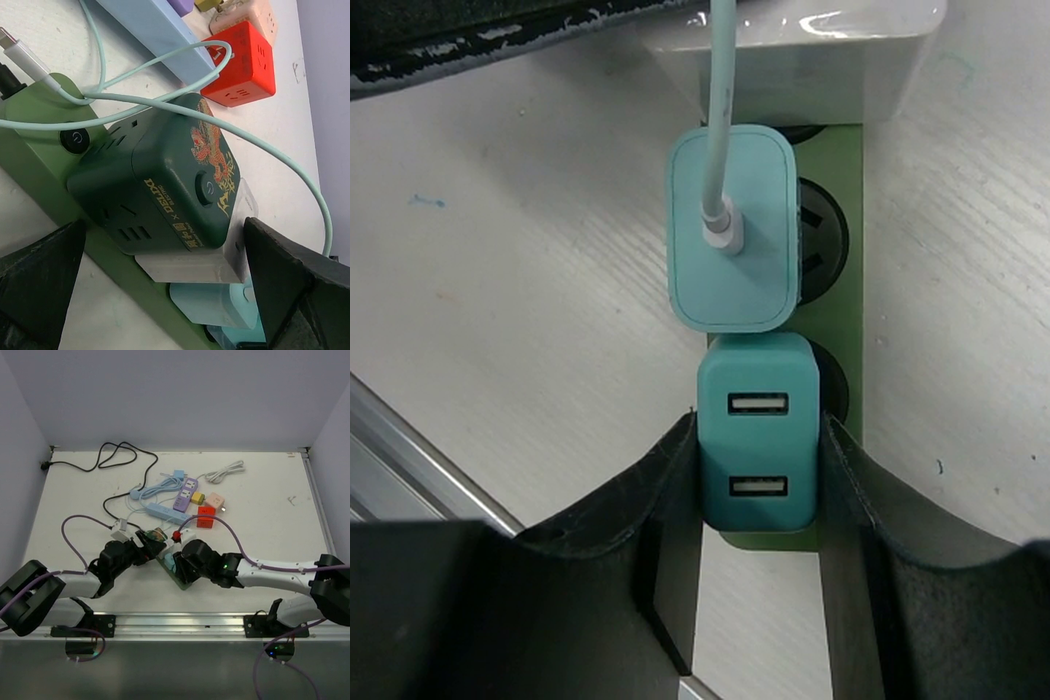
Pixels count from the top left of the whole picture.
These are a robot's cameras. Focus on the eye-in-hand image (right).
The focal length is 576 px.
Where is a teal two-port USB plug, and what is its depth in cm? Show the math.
Position in the image: (754, 431)
Endpoints: (697, 433), (818, 433)
Size in the image = 818 - 697 = 121 px
Physical size: about 2.6 cm
Depth = focal length * physical size / size in the image = 576 * 2.6 / 121 = 12.4 cm
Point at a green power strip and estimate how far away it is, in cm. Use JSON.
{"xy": [840, 313], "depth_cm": 17.3}
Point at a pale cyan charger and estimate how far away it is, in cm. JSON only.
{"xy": [737, 286], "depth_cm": 12.1}
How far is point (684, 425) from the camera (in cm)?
13.3
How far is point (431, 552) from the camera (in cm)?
3.4
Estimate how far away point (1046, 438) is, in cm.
18.2
